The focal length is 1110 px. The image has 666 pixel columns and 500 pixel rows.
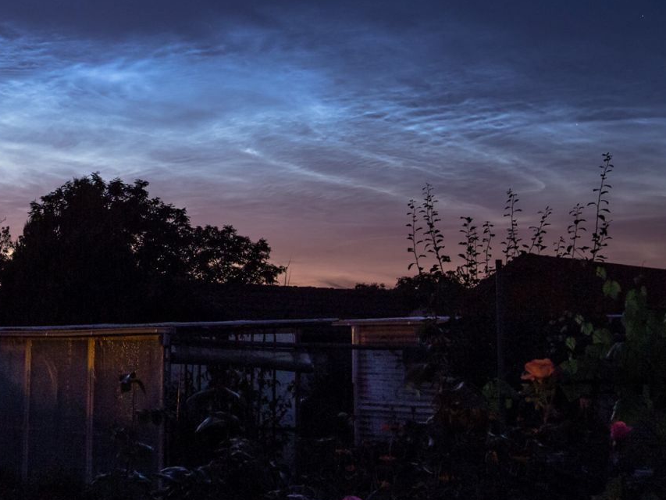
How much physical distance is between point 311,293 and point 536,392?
2432 cm

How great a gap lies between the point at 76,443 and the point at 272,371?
2515 mm

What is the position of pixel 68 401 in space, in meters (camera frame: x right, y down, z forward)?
(-3.14, 1.79, 13.02)

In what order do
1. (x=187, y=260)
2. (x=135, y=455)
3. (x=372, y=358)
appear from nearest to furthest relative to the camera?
(x=135, y=455)
(x=372, y=358)
(x=187, y=260)

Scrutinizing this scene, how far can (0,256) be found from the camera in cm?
3389

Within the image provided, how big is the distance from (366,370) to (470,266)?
5.71 meters

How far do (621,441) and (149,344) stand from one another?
8487 millimetres

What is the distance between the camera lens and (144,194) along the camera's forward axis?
31.7 metres

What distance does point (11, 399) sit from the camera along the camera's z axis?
13876 millimetres

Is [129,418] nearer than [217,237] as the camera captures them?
Yes

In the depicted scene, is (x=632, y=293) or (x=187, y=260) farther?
(x=187, y=260)

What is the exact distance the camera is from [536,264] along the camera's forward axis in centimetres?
955

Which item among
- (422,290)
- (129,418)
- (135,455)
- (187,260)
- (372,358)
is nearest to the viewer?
(135,455)

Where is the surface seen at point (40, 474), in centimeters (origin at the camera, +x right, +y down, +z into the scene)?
(-341, 262, 1277)

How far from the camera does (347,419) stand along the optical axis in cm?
553

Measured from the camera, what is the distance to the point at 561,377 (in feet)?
14.0

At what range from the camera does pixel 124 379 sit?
37.9ft

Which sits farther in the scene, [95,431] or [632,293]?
[95,431]

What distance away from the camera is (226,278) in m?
35.7

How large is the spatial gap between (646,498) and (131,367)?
8.94 metres

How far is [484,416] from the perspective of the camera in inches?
150

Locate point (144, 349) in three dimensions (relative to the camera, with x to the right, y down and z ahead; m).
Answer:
(-2.02, 1.07, 11.87)

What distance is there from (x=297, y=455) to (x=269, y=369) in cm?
290
